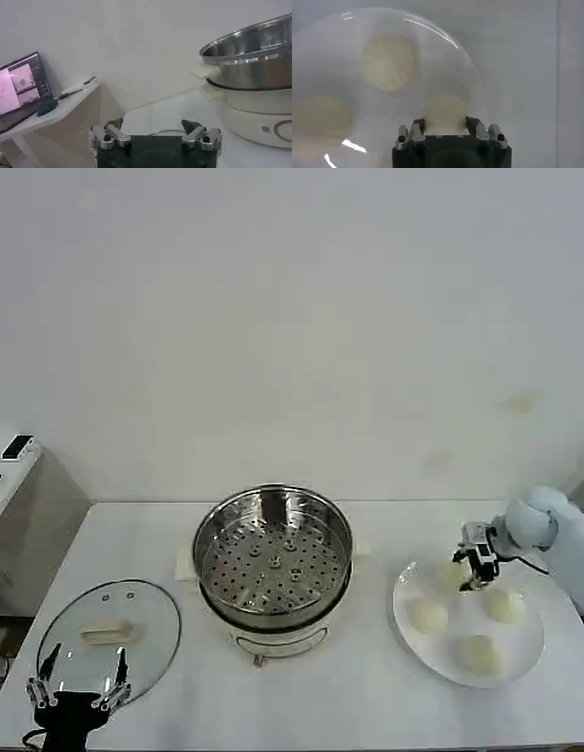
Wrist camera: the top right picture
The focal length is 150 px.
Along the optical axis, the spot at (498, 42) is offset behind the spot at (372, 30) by 7 cm.
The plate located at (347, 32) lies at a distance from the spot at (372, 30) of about 3 cm.
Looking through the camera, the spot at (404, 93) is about 23 cm away.
